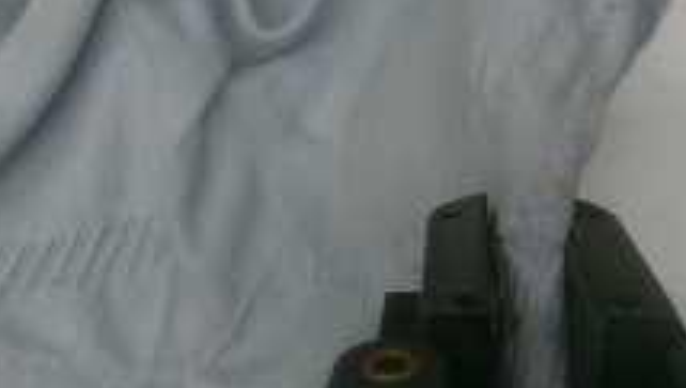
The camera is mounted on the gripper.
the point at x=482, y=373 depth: 7.6cm.
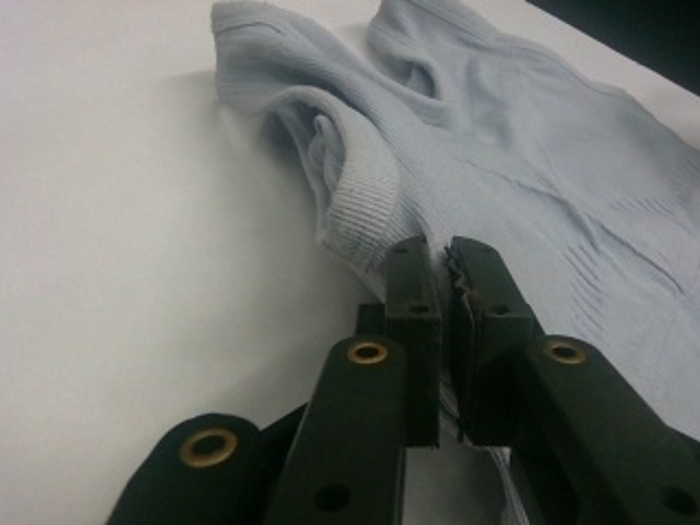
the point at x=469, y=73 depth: 27.9cm.
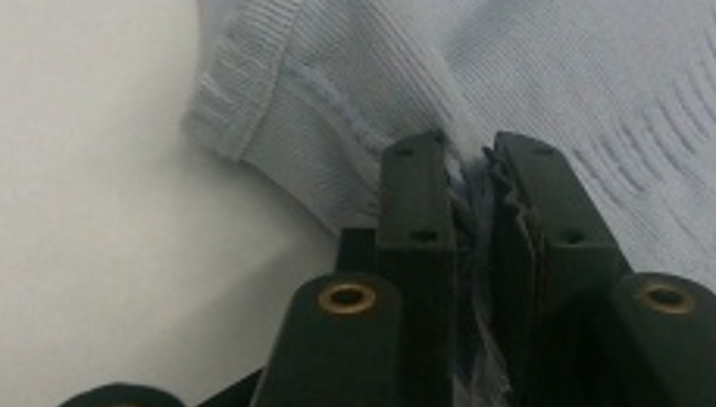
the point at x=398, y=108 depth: 11.8cm.
